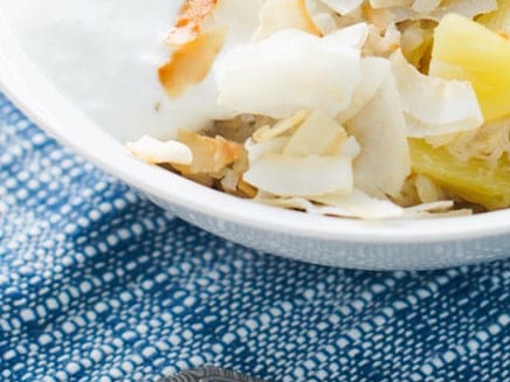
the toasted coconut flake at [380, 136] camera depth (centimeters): 39
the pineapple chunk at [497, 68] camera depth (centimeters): 39
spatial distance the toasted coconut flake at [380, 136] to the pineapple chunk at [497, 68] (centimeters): 2
